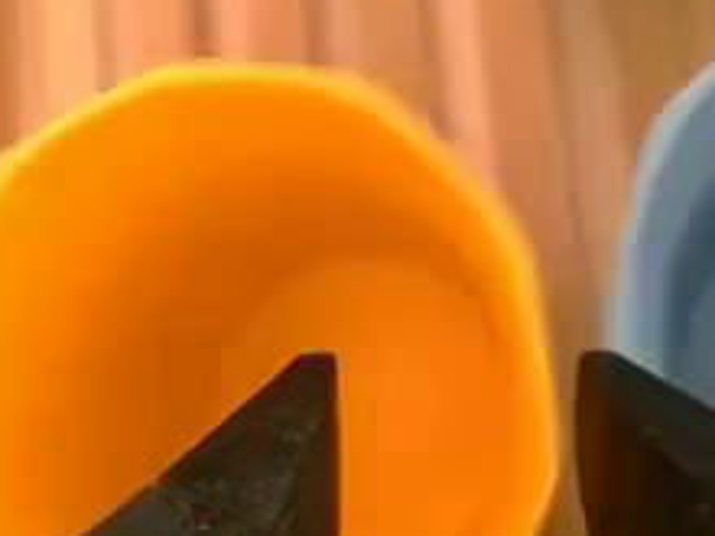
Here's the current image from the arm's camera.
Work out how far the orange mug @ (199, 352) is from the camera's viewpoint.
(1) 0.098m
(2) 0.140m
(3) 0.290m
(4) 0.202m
4
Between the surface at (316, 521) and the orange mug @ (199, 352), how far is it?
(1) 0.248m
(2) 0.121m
2
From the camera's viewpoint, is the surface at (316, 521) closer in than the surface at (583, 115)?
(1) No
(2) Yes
2
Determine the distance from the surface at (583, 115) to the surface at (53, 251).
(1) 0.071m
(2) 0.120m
2
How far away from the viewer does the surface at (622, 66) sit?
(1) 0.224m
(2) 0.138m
1
